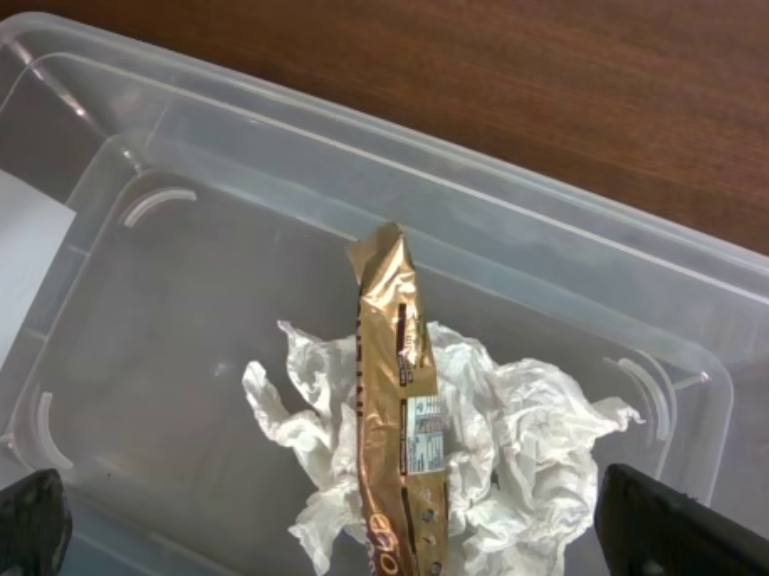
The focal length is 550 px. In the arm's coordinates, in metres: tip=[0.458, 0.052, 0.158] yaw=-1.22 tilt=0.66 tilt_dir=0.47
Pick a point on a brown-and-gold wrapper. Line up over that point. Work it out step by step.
Brown-and-gold wrapper: at (400, 418)
Spot straight below the gripper: (360, 453)
Gap right in the picture ≈ 0.014 m
Gap up in the picture ≈ 0.013 m
Picture right, in the arm's axes = (cos(yaw), sin(yaw)) = (cos(-1.22), sin(-1.22)) = (0.344, -0.939)
Picture up, in the arm's axes = (-sin(yaw), cos(yaw)) = (0.939, 0.344)
Move = gap right × picture right + gap up × picture up = 0.014 × (0.344, -0.939) + 0.013 × (0.939, 0.344) = (0.017, -0.009) m
Goal = tip + move = (0.458, 0.052) + (0.017, -0.009) = (0.475, 0.043) m
Distance to move = √(0.017² + (-0.009)²) = 0.019 m
Lined up before the move (within 0.02 m)? 0.019 < 0.02, so yes
